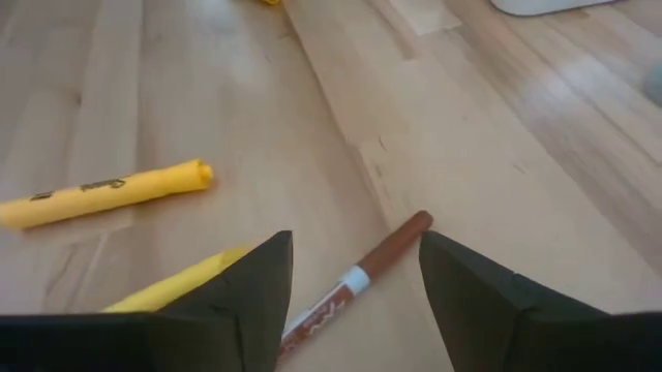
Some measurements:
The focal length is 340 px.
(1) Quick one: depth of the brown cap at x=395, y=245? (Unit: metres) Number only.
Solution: 0.173
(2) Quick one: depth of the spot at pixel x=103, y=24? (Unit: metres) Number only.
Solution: 0.331
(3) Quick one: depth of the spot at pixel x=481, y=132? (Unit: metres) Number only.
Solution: 0.215
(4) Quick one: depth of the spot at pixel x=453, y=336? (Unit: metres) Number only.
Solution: 0.085
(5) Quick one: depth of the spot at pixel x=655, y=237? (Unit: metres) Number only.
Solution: 0.169
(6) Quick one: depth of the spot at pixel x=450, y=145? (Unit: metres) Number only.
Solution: 0.211
